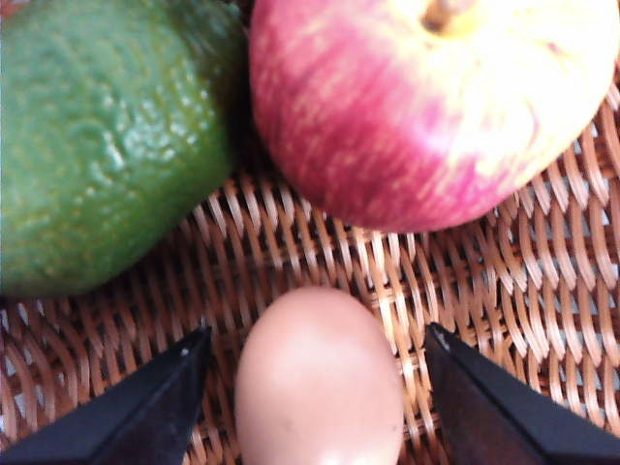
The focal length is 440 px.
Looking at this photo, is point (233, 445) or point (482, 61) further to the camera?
point (233, 445)

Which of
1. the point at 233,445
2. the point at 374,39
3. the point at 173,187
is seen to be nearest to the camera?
the point at 374,39

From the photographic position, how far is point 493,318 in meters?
0.143

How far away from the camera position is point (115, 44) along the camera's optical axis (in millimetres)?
80

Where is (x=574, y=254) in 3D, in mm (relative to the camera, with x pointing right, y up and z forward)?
(68, -6, 119)

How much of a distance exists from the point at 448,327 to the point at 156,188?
9.9 cm

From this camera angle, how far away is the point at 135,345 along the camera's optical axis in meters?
0.134

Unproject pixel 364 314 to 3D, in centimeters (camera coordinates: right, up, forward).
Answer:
(1.1, -2.1, 11.3)

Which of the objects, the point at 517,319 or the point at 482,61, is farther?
the point at 517,319

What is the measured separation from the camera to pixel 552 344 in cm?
13.1

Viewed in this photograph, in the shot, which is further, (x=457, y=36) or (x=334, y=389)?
(x=334, y=389)

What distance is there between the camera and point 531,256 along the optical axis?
130 mm

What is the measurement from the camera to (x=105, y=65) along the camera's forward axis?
79 mm

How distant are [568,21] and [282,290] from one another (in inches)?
3.88

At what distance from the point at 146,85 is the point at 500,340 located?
12.6cm

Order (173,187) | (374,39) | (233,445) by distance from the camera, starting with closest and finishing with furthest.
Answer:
1. (374,39)
2. (173,187)
3. (233,445)

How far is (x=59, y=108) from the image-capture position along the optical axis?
7.7 centimetres

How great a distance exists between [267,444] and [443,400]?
44mm

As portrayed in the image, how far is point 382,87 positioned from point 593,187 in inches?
2.88

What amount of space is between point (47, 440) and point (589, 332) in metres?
0.128

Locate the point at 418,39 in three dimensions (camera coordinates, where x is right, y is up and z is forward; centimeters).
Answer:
(1.5, 2.9, 6.8)

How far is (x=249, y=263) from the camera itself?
0.136 m

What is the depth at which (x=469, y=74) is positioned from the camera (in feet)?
0.222
